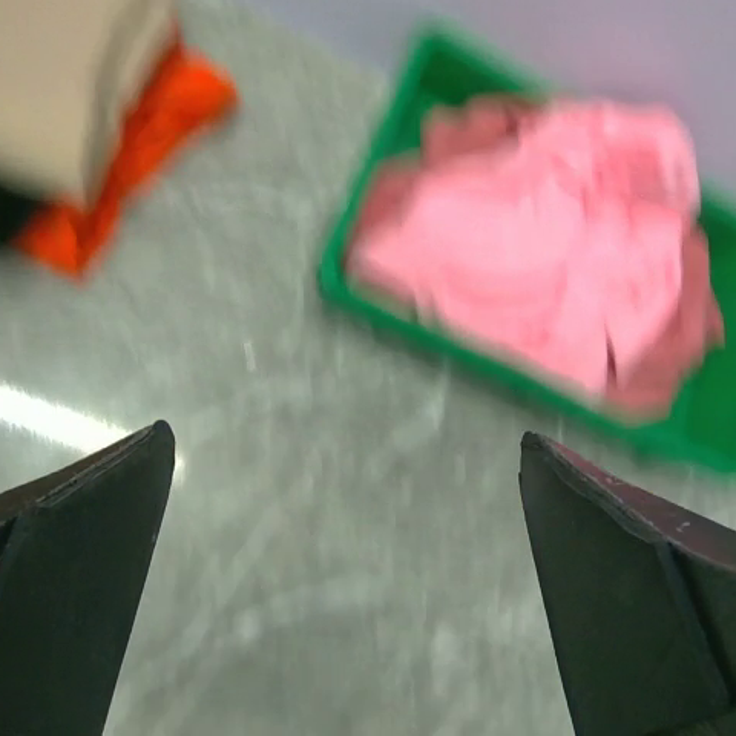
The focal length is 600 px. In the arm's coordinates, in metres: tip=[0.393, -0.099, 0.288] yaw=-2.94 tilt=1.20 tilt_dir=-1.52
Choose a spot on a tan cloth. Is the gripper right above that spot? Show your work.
Tan cloth: at (8, 91)
Going straight down, the gripper lands at: (213, 509)
Offset right in the picture ≈ -0.145 m
Offset up in the picture ≈ 0.229 m
Picture right, in the arm's axes = (cos(yaw), sin(yaw)) = (cos(-2.94), sin(-2.94)) = (-0.980, -0.200)
Picture up, in the arm's axes = (-sin(yaw), cos(yaw)) = (0.200, -0.980)
Move = offset right × picture right + offset up × picture up = -0.145 × (-0.980, -0.200) + 0.229 × (0.200, -0.980) = (0.188, -0.195) m
Target = tip + move = (0.393, -0.099) + (0.188, -0.195) = (0.581, -0.294) m
Distance to move = √(0.188² + (-0.195)²) = 0.271 m
Lined up (within 0.02 m)? 0.271 ≥ 0.02, so no
